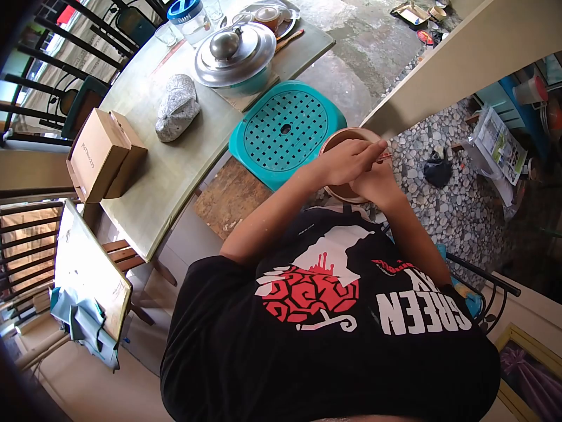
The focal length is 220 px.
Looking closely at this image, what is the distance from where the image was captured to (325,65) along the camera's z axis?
1373 millimetres

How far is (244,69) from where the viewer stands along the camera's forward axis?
0.49 m

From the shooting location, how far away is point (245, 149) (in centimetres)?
59.7

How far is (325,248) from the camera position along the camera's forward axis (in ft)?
1.05

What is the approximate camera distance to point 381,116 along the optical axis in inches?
30.72

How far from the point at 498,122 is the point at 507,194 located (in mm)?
618

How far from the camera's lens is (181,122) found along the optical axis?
61.9cm

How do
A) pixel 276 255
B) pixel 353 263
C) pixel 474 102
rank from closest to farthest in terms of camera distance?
1. pixel 353 263
2. pixel 276 255
3. pixel 474 102

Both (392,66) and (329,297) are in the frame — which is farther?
(392,66)

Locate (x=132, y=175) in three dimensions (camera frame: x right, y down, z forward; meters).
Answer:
(-0.621, -0.140, 0.728)

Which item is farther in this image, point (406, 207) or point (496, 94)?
point (496, 94)

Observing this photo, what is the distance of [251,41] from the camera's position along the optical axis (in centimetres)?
47.2

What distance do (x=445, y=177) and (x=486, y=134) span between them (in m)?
0.53

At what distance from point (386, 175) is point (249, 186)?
85.9 cm

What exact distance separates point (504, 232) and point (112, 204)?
3221mm

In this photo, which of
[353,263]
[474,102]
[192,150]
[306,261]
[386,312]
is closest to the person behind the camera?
[386,312]

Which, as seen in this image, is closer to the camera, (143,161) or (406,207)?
(406,207)

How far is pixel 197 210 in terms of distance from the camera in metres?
1.15

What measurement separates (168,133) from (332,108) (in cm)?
54.3

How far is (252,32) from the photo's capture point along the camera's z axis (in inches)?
18.65

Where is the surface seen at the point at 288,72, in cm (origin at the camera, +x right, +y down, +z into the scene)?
(1.3, -48.3, 64.7)

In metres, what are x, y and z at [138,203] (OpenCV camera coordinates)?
(-0.595, -0.025, 0.750)

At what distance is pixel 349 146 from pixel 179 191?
2.070 ft
